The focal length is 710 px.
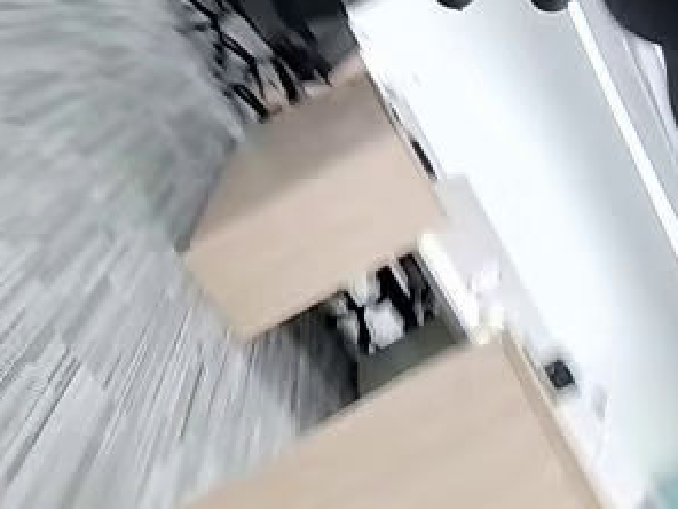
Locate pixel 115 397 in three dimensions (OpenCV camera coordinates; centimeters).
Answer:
(-41.6, 26.3, 143.3)

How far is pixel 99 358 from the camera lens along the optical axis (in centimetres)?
144.7

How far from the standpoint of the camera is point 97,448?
1326 millimetres

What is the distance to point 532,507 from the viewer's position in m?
0.684

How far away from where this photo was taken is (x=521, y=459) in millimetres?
738

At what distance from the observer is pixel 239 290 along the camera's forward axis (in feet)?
6.585

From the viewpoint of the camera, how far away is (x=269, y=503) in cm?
88.9

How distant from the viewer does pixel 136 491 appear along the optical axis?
138.3 centimetres

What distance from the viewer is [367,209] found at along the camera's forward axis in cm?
199.5

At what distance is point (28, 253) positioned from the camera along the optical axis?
1409 mm

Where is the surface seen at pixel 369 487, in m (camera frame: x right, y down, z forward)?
(0.036, 0.252, 0.817)
